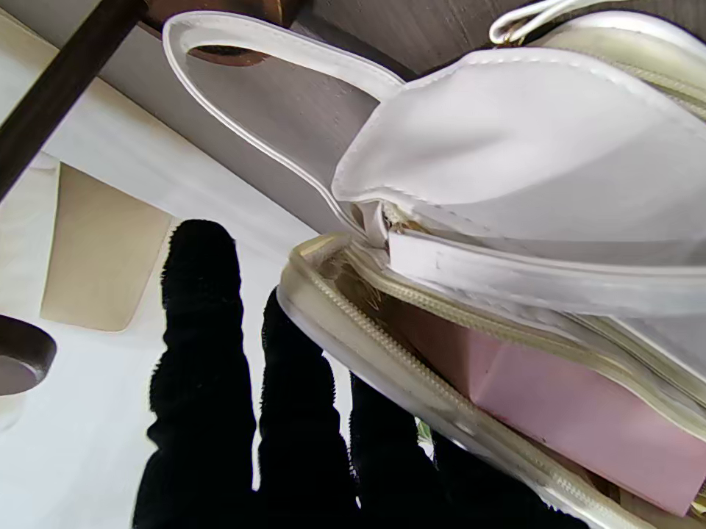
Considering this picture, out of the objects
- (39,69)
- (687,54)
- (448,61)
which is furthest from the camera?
(39,69)

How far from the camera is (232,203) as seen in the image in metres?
0.434

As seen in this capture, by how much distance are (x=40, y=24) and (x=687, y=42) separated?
355mm

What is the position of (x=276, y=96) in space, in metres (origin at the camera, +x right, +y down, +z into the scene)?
(-0.041, -0.090, 0.216)

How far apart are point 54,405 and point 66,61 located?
0.975 feet

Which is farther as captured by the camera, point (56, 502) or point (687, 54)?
point (56, 502)

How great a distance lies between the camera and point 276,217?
0.474m

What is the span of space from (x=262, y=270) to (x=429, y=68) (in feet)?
1.175

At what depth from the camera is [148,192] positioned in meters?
0.376

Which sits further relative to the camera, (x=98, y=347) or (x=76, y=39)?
(x=98, y=347)

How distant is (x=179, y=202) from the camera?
0.396 meters

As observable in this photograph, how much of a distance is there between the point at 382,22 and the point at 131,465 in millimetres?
428

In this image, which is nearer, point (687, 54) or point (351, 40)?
point (687, 54)

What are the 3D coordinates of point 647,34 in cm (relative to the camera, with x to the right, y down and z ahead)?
(7.1, -5.6, 9.3)

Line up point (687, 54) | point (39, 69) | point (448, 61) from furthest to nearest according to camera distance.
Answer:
1. point (39, 69)
2. point (448, 61)
3. point (687, 54)

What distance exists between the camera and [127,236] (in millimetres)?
369

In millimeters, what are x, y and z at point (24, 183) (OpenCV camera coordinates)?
(-253, -63, 318)

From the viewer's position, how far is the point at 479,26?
0.123 meters

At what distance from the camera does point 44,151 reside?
0.319 m

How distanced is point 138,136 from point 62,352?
19.5cm

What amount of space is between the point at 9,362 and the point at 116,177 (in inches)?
9.31

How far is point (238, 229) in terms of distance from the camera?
445mm

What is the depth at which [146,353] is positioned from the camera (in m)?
0.389
